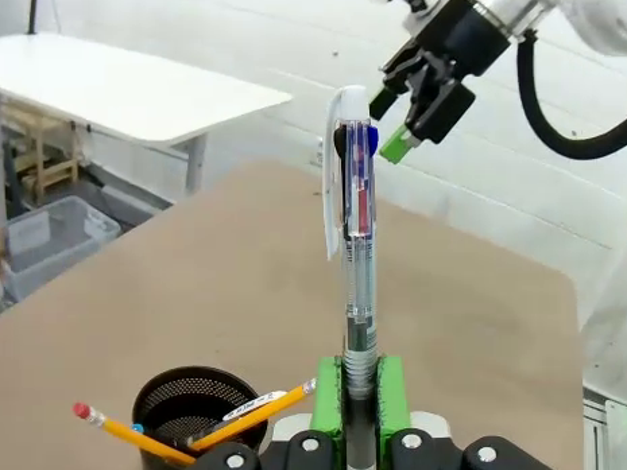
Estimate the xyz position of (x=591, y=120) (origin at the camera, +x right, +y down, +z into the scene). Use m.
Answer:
(0.932, -0.400, 1.441)

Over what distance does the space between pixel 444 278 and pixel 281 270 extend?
0.744ft

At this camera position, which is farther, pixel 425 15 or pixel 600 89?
pixel 600 89

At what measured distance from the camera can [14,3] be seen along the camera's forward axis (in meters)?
2.22

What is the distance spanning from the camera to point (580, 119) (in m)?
1.46

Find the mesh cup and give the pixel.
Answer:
(192, 414)

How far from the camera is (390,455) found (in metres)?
0.10

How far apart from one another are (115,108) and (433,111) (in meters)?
0.78

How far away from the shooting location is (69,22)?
6.852 ft

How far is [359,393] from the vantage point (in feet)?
0.43

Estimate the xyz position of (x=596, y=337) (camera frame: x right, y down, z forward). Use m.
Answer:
(1.128, 0.403, 1.696)

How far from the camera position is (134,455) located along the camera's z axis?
1.105 feet

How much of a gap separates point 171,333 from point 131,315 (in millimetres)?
49

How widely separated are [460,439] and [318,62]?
61.34 inches

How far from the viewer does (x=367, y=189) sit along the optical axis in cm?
11.8

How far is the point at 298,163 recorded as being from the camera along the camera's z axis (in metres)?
1.93

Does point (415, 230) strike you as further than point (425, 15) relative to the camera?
Yes

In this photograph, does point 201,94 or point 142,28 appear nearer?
point 201,94
